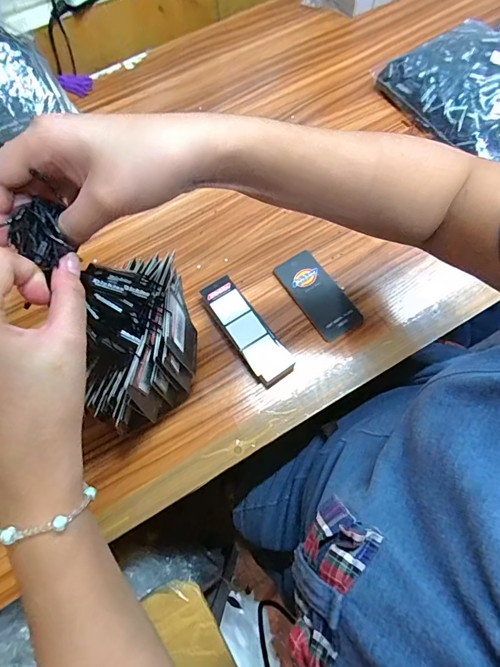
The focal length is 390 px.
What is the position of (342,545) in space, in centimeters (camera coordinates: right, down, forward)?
(5.2, 11.9, 22.0)

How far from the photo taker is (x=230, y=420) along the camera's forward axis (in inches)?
15.93

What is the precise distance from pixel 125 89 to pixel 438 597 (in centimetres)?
70.1

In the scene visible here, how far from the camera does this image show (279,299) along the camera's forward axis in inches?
18.02

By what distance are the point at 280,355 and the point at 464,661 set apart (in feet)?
0.981

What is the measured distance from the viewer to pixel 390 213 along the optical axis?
0.968 feet

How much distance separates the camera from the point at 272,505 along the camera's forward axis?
18.73 inches

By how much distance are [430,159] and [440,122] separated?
32.0cm

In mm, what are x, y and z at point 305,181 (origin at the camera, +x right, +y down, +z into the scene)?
(37, -101, 259)

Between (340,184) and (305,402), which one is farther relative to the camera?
(305,402)

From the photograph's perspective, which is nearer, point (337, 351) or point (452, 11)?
point (337, 351)

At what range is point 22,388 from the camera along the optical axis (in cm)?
18.7

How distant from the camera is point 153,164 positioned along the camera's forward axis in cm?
20.8

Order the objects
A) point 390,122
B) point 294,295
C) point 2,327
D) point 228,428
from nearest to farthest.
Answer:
1. point 2,327
2. point 228,428
3. point 294,295
4. point 390,122

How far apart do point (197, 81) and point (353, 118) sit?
0.244m

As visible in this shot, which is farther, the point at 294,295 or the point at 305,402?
the point at 294,295

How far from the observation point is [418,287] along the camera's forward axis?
1.715ft

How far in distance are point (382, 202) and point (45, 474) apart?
0.275 meters

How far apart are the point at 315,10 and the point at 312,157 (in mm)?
576

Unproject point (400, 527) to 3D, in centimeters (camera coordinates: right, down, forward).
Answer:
(8.5, 10.9, 22.0)

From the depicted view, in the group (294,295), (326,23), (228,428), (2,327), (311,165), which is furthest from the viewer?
(326,23)

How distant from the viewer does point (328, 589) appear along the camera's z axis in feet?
0.694

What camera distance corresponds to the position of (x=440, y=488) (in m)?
0.210
